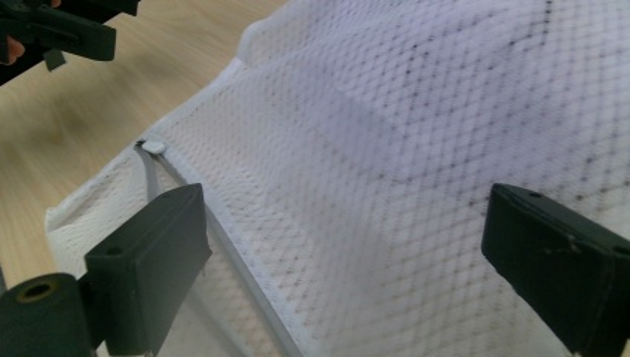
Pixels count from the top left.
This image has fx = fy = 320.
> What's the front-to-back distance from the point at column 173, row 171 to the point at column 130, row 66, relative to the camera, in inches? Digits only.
4.1
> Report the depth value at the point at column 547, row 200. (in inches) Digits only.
3.2
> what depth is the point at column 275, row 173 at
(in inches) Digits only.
8.1
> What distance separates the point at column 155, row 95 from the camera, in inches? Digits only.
11.7
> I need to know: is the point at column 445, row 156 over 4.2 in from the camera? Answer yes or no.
Yes
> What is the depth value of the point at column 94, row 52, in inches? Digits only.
10.7
